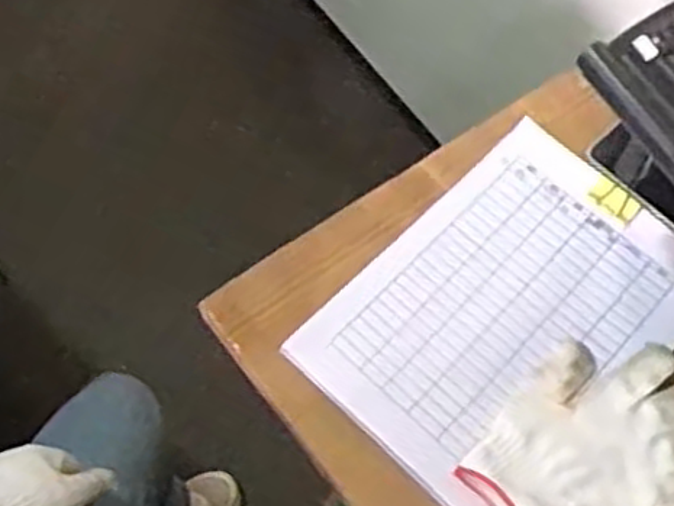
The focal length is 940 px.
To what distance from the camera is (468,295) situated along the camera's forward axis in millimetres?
733

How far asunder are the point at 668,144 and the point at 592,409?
20.9cm

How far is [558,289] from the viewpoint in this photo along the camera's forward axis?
0.742m

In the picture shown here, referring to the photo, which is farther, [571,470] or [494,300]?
[494,300]

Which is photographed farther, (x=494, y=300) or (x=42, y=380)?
(x=42, y=380)

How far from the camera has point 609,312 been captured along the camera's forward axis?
0.733m

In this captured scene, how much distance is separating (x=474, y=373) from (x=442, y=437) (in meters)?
0.058

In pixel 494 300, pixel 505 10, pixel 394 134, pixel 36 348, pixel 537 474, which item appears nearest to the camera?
pixel 537 474

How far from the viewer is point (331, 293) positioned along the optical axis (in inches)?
28.86

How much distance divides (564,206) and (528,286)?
0.082 meters

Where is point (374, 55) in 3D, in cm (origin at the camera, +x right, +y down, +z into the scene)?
(5.6, -29.7, 143.3)

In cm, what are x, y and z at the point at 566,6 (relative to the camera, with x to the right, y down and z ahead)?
(30.2, -32.5, 127.1)

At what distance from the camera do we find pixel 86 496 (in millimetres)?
671

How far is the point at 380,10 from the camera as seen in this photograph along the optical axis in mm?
1395

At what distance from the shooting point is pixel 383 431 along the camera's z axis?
67.0cm

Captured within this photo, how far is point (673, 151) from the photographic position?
58.3cm

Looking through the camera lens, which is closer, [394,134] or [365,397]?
[365,397]

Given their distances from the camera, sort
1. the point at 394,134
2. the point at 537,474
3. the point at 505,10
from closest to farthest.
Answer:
the point at 537,474 < the point at 505,10 < the point at 394,134

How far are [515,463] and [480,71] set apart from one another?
80.9 cm

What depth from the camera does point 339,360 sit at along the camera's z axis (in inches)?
27.31

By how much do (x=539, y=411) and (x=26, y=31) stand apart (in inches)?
38.58

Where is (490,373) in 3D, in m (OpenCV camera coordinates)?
(0.114, 0.090, 0.705)

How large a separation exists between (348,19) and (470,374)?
85.9cm
